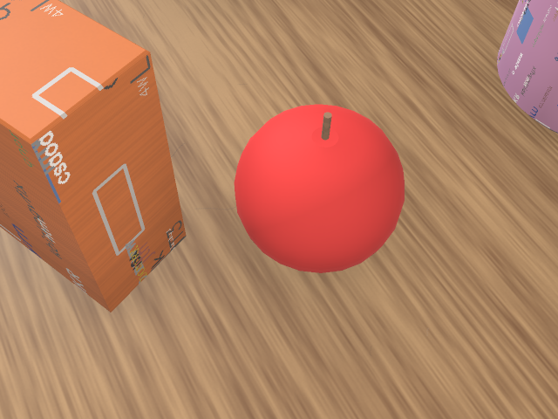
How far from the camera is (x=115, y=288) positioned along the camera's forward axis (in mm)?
215

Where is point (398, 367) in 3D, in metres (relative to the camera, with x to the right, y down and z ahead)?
(0.041, 0.054, 0.213)

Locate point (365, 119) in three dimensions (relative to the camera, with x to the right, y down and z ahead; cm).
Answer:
(3.0, -3.1, 21.2)

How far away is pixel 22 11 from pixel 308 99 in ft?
0.463

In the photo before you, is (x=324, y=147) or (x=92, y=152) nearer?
(x=92, y=152)

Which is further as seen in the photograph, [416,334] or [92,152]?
[416,334]

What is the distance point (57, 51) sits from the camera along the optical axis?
0.535 feet

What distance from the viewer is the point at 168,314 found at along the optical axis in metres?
0.223

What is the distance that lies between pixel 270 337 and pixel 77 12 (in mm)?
122

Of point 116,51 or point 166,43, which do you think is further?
point 166,43

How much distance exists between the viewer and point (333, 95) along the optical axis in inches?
11.27

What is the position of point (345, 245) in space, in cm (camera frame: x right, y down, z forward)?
(2.1, 1.2, 19.9)

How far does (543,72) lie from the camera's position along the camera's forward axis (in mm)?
256

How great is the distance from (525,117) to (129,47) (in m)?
0.191

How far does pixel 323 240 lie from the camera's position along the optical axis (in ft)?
0.644

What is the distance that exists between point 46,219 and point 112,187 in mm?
23

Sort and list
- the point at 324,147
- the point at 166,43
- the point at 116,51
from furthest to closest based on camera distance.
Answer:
the point at 166,43, the point at 324,147, the point at 116,51

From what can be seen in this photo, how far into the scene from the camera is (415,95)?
0.943 ft

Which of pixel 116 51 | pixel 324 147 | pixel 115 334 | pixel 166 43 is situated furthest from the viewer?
pixel 166 43

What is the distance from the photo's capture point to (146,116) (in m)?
0.178

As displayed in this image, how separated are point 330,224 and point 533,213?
104mm

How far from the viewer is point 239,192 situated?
0.687ft

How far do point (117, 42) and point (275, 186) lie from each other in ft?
0.210
